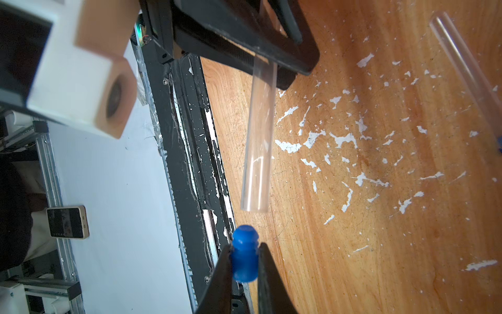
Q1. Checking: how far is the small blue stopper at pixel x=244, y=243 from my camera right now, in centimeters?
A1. 8.5 cm

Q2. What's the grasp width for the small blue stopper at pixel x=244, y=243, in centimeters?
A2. 1.3 cm

